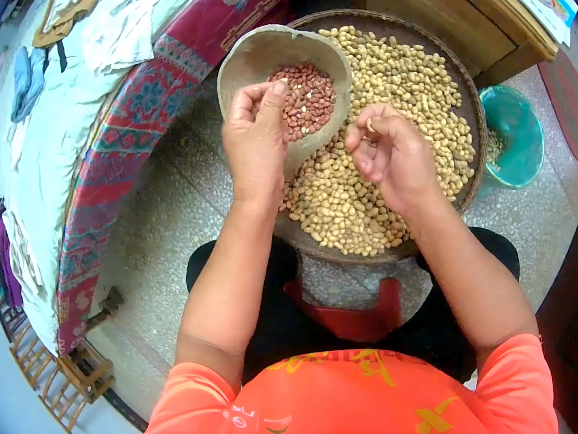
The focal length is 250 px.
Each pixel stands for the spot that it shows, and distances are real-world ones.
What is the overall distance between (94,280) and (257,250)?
68.0 cm

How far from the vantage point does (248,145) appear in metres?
0.236

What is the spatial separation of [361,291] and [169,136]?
0.861 meters

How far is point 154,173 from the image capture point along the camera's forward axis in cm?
83.2

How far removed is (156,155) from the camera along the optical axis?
2.701ft

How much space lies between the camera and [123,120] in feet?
1.173

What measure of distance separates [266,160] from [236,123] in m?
0.053

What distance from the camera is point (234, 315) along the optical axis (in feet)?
0.878

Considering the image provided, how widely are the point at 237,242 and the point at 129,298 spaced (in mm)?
996

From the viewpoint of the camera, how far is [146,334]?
0.934m

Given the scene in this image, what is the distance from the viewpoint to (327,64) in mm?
367

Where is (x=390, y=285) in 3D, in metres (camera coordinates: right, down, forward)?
(0.304, 0.209, 0.686)

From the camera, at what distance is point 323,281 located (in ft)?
2.517

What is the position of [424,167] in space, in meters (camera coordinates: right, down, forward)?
(0.128, -0.047, 0.209)

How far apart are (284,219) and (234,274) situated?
0.721 feet

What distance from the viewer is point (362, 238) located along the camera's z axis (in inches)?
16.84

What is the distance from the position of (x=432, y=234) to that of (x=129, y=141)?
1.773ft

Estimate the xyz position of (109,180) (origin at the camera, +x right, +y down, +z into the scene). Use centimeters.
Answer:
(-39.4, -7.8, 43.5)
